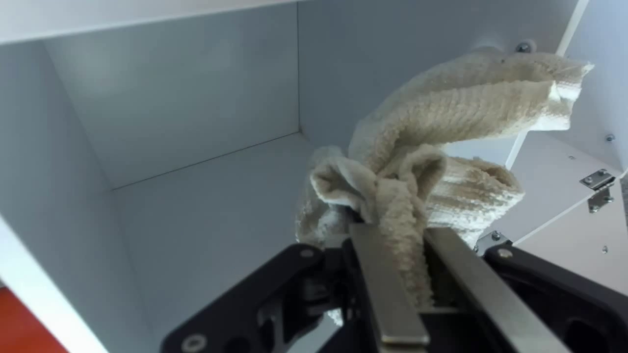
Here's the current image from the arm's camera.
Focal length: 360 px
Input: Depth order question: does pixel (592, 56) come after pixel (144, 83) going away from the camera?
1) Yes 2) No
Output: 1)
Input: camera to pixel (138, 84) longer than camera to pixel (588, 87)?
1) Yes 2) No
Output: 2)
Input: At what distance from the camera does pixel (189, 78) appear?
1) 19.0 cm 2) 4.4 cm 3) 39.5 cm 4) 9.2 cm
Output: 3)
